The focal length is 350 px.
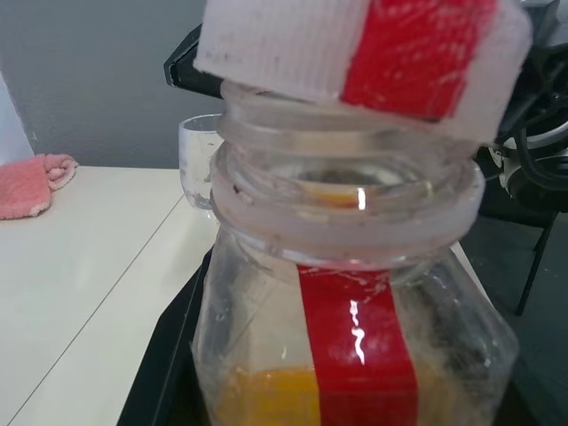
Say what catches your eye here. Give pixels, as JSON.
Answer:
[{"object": "red label strip", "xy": [359, 346]}, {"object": "wine glass", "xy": [197, 155]}]

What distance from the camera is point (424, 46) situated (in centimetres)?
8.1

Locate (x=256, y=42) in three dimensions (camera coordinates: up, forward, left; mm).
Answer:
(42, 85, 7)

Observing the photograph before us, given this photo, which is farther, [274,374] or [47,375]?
[47,375]

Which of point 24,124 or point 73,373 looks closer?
point 73,373

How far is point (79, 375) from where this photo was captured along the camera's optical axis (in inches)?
10.90

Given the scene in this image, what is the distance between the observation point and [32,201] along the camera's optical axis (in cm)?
51.5

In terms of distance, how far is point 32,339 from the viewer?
0.309 meters

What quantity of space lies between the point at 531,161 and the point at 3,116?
2.754ft

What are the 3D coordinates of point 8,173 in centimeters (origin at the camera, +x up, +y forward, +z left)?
(7.0, 57.3, 46.2)

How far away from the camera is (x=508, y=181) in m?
0.285

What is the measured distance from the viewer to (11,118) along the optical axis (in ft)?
2.228

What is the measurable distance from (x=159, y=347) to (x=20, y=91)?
0.830m

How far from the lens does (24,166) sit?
0.593 metres

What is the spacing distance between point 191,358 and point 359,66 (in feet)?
0.249

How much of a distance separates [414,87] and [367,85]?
1.1cm

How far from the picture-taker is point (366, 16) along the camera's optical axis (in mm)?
83
